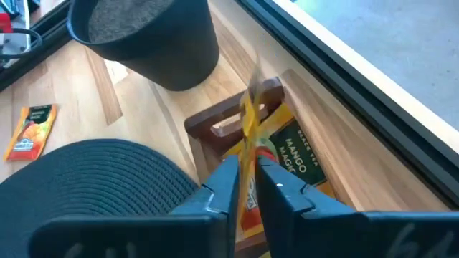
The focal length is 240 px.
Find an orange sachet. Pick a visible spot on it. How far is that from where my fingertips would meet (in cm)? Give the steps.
Where the fingertips would meet: pixel (249, 168), depth ≈ 10.9 cm
Orange sachet: pixel (26, 146), depth ≈ 30.3 cm
Ahead = object depth - fingertip depth = 30.3 - 10.9 = 19.4 cm
Right of the fingertips ≈ -27.3 cm
Down from the fingertips ≈ 0.5 cm
Straight-line distance = sqrt(ahead^2 + right^2 + down^2) = sqrt(19.4^2 + (-27.3)^2 + 0.5^2) = 33.5 cm
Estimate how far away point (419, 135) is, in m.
0.151
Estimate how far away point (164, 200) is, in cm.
21.0
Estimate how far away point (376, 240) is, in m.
0.035
